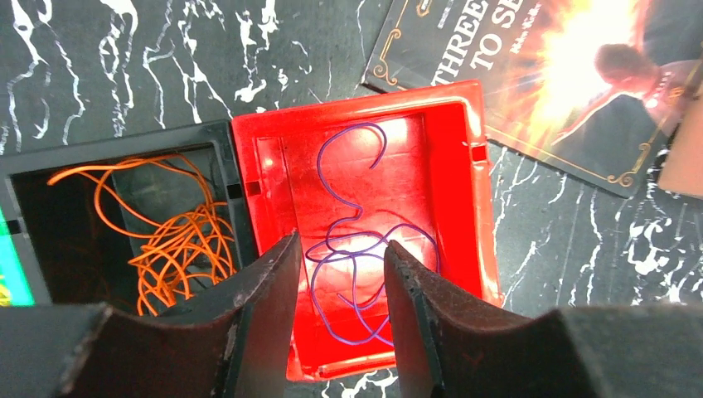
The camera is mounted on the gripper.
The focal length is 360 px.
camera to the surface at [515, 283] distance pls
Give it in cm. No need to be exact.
27 centimeters.
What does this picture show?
A dark gripper is held over a red bin with purple strands in it, next to a black bin holding a tangle of orange strands.
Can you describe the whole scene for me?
Two bins sit side by side on a black surface with white marble-like veins: a black one with tangled orange strands and a red one with a few purple strands. A dark printed item with a bright, fiery picture lies at the upper right, and part of something green shows at the left edge. Two dark gripper fingers reach in from the bottom, over the red bin.
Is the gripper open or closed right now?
It's open.
